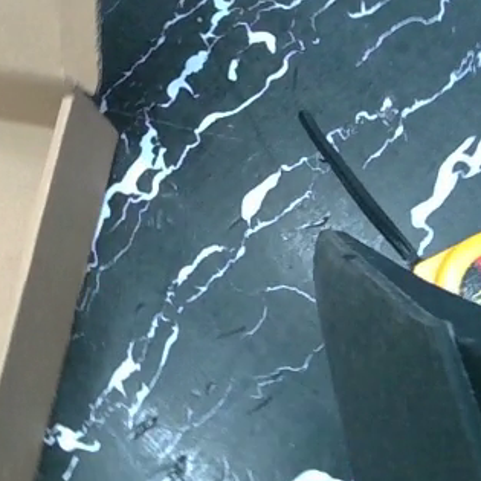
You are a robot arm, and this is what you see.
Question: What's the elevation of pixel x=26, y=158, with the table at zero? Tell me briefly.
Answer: Its height is 0.0 cm.

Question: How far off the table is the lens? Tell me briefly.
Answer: The camera is at 29.7 cm.

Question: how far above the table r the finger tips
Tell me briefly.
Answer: I'd estimate 15.7 cm.

